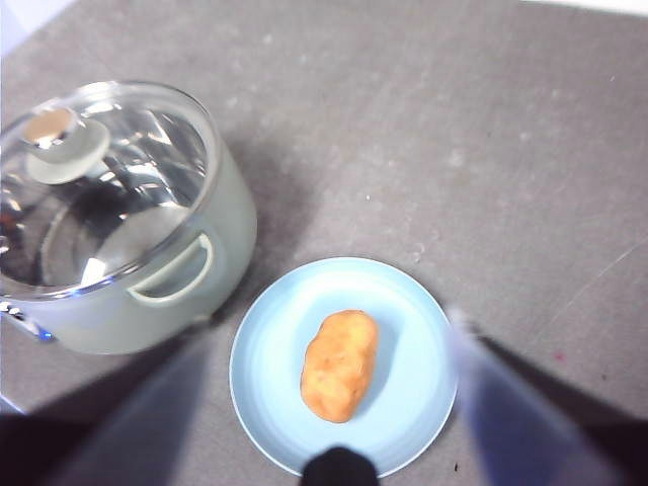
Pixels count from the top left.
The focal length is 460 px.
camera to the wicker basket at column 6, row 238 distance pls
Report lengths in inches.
No wicker basket in view.
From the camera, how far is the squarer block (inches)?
Can't see any squarer block.
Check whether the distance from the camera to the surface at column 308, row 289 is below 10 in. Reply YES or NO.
NO.
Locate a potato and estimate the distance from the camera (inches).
column 338, row 365, 14.3 in
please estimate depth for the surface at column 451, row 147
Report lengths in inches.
About 21.3 in.
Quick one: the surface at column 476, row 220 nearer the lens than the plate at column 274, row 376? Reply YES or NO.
NO.
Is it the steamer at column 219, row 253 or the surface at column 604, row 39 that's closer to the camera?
The steamer at column 219, row 253.
